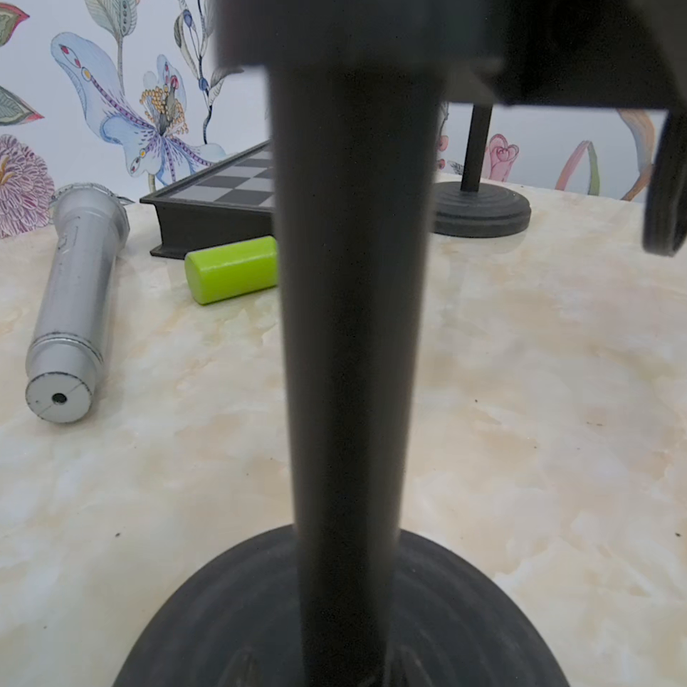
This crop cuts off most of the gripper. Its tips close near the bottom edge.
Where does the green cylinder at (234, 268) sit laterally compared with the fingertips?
5.7 centimetres to the left
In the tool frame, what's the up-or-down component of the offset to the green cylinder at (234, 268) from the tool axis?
2.6 centimetres up
